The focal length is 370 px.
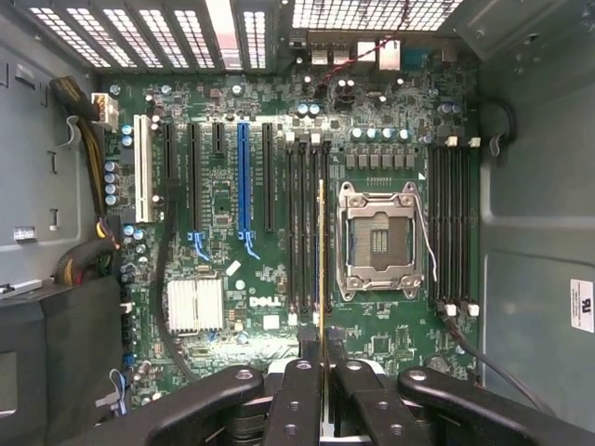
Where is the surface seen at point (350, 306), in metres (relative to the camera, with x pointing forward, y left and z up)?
(0.320, -0.048, -0.069)

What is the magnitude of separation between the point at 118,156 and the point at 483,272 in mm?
328

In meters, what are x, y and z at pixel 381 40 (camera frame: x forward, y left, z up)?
(0.285, -0.067, 0.147)

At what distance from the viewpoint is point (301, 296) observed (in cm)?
31.3

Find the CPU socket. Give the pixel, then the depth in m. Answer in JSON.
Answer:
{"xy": [380, 240], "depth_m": 0.318}

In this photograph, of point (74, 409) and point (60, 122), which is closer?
point (74, 409)

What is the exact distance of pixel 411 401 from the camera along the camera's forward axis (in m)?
0.096

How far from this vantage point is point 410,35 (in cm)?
28.3

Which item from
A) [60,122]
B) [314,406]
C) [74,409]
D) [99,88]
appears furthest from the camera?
[99,88]

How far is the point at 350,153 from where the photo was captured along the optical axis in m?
0.315

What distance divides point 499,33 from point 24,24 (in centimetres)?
29.8

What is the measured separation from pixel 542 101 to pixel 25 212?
342 millimetres

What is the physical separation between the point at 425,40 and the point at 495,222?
16.0cm

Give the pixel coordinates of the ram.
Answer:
(323, 261)

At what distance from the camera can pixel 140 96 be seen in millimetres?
302

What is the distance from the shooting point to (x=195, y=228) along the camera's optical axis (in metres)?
0.305

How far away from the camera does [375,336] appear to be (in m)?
0.323

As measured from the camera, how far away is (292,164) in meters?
0.310

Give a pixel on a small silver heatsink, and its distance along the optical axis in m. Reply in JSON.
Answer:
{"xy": [196, 305], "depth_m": 0.305}

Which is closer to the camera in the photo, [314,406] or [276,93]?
[314,406]
